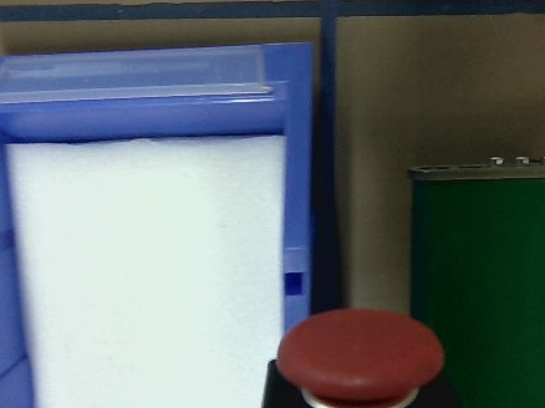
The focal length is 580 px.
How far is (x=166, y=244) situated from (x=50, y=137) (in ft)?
0.306

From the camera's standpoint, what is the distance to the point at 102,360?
1.217 ft

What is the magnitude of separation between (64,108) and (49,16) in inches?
3.67

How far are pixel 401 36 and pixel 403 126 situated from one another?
0.056 metres

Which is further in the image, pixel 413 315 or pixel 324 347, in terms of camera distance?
pixel 413 315

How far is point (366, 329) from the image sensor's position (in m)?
0.148

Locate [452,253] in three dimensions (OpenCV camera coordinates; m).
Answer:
(0.097, 0.027, 0.306)

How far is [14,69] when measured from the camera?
1.064 feet

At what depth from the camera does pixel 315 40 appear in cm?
35.8

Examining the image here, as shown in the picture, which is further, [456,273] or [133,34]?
[133,34]

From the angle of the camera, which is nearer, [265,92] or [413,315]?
[265,92]

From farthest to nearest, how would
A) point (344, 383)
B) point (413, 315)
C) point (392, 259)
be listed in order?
point (392, 259)
point (413, 315)
point (344, 383)

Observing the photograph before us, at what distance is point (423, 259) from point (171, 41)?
205 mm

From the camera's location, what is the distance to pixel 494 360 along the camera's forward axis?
0.317 meters

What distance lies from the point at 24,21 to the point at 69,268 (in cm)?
15.8

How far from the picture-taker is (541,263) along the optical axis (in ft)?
1.000

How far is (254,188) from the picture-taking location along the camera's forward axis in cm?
34.4

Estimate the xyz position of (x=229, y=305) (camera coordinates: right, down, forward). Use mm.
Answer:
(-26, 62, 357)

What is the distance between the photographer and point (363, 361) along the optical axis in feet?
0.442

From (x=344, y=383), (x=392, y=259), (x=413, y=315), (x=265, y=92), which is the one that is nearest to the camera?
(x=344, y=383)

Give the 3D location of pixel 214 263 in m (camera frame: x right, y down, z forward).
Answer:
(-0.035, 0.036, 0.353)

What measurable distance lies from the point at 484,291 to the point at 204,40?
0.226 meters

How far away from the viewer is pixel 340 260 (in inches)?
15.09
